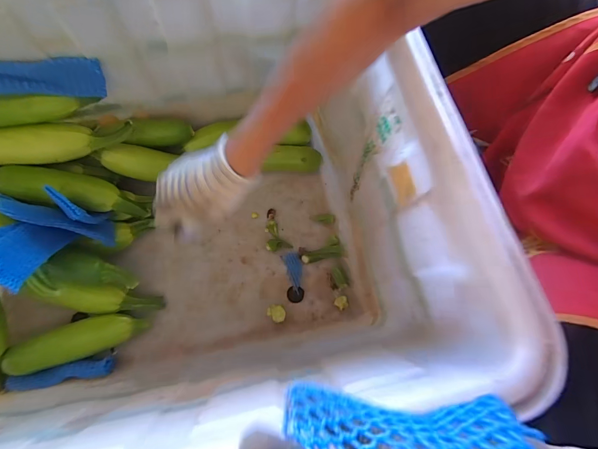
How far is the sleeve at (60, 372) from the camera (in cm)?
52.3
